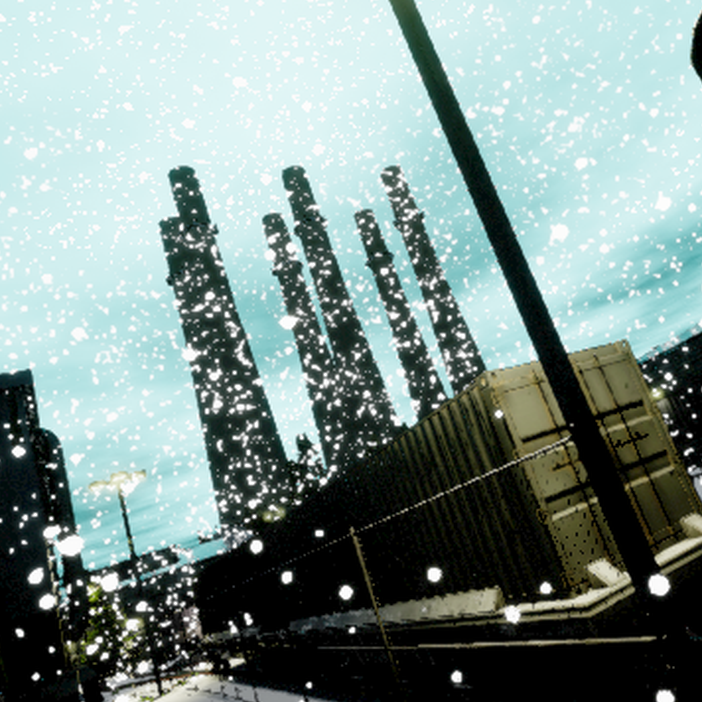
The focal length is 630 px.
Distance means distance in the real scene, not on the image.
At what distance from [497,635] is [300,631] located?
8445mm

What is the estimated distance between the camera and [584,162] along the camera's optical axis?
28.7ft

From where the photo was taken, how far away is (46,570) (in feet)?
98.6

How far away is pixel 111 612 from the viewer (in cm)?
6545

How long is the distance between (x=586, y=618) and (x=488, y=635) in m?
2.30

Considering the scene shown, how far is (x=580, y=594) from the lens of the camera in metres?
6.70

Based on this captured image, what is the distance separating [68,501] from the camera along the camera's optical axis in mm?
42201

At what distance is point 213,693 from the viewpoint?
2331 centimetres

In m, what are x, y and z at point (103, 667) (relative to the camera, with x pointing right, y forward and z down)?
(-21.83, 63.11, 28.74)

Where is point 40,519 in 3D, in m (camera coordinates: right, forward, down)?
(-13.39, 30.72, 7.36)

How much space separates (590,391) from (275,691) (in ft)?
48.0

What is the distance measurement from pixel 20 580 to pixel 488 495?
28.3 meters

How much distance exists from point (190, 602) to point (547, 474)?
71568mm

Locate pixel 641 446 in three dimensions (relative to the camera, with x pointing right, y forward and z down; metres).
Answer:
(3.83, 7.82, 1.23)

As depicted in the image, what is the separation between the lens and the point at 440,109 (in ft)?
20.0

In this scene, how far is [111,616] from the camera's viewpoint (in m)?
66.1

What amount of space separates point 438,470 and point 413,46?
545 centimetres

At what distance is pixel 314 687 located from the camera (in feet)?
52.8
